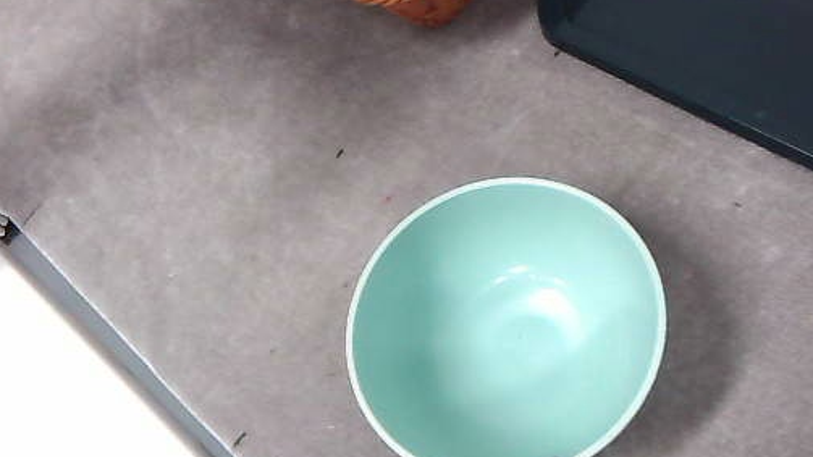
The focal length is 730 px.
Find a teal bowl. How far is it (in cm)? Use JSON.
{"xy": [505, 333], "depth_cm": 32.5}
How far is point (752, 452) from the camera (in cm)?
27.7
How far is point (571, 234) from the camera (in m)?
0.298
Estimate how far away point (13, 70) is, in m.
0.515
